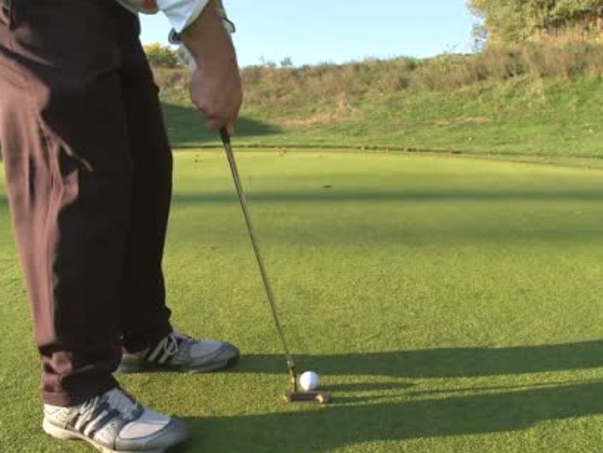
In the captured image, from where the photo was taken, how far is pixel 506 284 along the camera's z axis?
256 centimetres

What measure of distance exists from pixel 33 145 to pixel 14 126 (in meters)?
0.07

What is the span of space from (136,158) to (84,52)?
401 millimetres

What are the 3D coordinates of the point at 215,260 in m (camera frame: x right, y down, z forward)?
(-0.36, 0.14, 3.02)

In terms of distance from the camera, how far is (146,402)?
1.81 metres

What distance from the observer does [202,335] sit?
222 centimetres

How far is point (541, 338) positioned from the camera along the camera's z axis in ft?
6.76

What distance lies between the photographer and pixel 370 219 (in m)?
3.85

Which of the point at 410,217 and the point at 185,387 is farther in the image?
the point at 410,217

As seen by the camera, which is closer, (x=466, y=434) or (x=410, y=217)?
(x=466, y=434)

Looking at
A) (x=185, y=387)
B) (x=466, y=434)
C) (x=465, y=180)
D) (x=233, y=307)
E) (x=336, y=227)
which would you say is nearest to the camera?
(x=466, y=434)

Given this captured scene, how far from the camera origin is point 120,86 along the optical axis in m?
1.74

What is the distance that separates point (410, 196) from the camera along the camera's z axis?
15.2ft

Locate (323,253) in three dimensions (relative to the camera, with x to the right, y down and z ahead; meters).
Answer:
(0.10, 0.11, 3.04)

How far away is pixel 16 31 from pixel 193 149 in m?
8.72

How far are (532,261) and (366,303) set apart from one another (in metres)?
0.86

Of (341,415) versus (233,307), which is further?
(233,307)

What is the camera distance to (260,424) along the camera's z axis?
1.62 m

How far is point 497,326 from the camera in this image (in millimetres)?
2145

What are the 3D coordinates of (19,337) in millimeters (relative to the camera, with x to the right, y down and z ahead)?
(-838, 329, 2163)

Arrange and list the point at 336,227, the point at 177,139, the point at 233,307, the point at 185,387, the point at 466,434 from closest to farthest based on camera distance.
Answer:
the point at 466,434
the point at 185,387
the point at 233,307
the point at 336,227
the point at 177,139

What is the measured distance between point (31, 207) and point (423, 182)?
401 centimetres

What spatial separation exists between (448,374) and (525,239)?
1.59 meters
